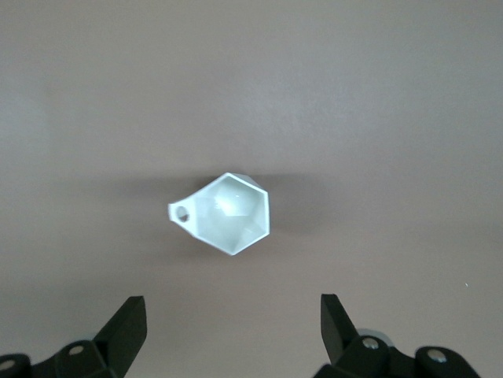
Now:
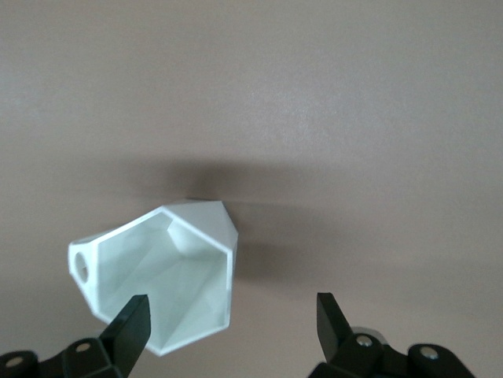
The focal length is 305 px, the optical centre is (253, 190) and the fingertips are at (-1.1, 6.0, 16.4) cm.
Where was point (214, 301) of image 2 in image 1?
[259, 221]
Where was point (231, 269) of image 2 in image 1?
[267, 203]
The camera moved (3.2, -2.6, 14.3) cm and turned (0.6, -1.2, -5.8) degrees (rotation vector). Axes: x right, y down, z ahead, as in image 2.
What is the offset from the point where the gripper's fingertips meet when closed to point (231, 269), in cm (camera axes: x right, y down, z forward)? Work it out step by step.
Match in image 1: (267, 203)
Lens distortion: small
Without the rotation = (267, 203) rotated by (-0.6, 1.2, 5.8) degrees = (272, 208)
Disparity in y = 208 - 269 = -61 px
Pixels from centre = 208 - 190 = 18 px
Depth = (focal length * move down - pixels from centre * move ahead) / disparity = (305 * (-2.6) - 18 * 14.3) / (-61) = (-793 - 257.4) / (-61) = -1050.4 / (-61) = 17.2 cm
Right of the camera = (x - centre x) * depth / focal length = (231 - 253) * 17.2 / 305 = -1.2 cm
Down from the camera = (y - centre y) * depth / focal length = (269 - 190) * 17.2 / 305 = 4.5 cm
From the fingertips = (right, down, depth) - fingertips = (-1.2, 4.5, 17.2) - (-1.1, 6.0, 16.4) = (-0.1, -1.5, 0.8) cm
Between the fingers? maybe
